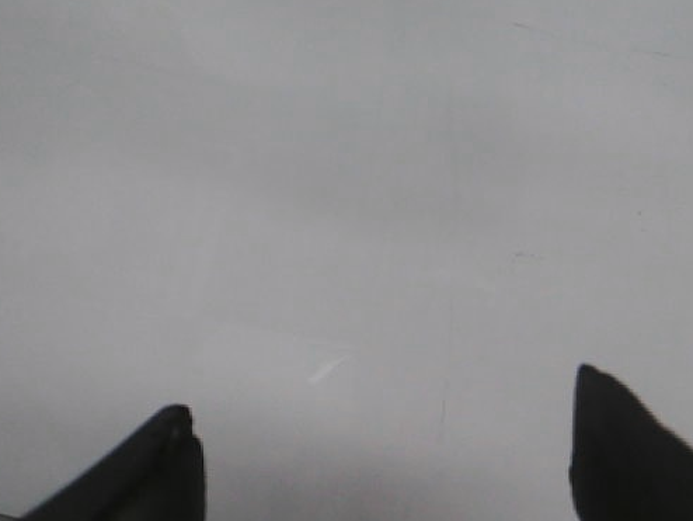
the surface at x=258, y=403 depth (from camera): 0.365 m
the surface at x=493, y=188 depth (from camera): 0.309 m
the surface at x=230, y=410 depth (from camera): 0.371 m
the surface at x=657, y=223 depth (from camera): 0.297 m
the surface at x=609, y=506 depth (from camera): 0.100 m
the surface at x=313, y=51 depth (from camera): 0.316 m
